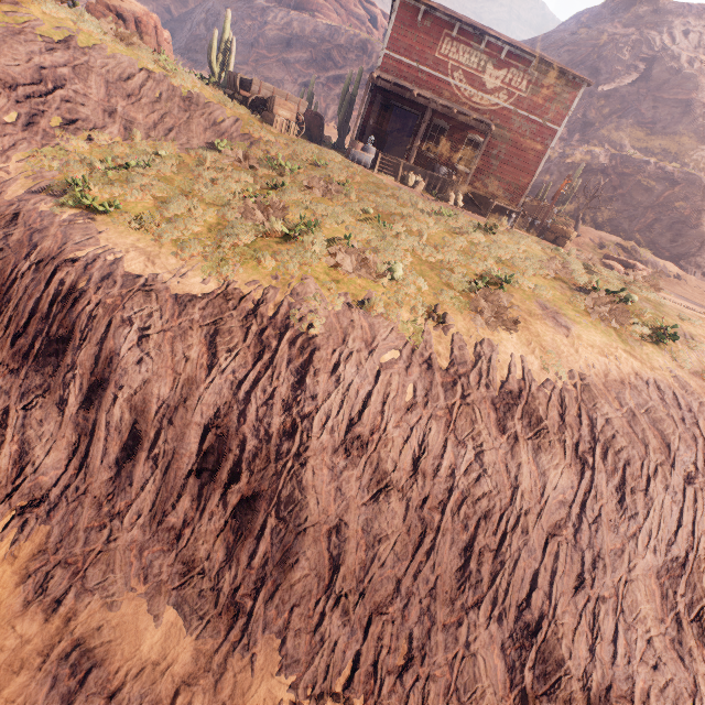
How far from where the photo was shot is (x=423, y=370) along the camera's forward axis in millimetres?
7180

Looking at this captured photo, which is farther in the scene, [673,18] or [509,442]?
[673,18]

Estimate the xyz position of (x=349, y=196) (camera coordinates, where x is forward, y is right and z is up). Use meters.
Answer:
(12.19, -0.10, 5.39)

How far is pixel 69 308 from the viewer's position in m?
6.77

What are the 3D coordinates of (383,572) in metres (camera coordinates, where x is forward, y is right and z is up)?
(6.45, 0.57, -4.02)

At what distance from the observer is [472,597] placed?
6.41m

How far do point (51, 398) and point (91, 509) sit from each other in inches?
88.7

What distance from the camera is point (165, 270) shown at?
7.40 meters

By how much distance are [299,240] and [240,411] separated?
4719 millimetres

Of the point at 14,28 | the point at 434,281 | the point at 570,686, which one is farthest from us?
the point at 14,28

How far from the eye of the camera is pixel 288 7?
158 feet

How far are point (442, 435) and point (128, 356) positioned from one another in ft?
20.0

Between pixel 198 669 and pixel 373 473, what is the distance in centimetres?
422

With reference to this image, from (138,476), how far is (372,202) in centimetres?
1088

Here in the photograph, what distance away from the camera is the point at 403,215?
39.6ft

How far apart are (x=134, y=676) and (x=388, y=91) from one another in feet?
74.3

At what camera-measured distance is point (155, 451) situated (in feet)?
21.9

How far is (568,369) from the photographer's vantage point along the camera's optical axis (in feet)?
26.5

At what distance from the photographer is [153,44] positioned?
17.8m

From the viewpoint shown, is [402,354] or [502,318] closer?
[402,354]

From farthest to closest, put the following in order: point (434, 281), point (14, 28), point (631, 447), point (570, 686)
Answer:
point (14, 28)
point (434, 281)
point (631, 447)
point (570, 686)

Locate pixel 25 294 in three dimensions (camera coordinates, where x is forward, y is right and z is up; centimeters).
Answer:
(703, -651, 115)

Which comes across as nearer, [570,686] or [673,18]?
[570,686]
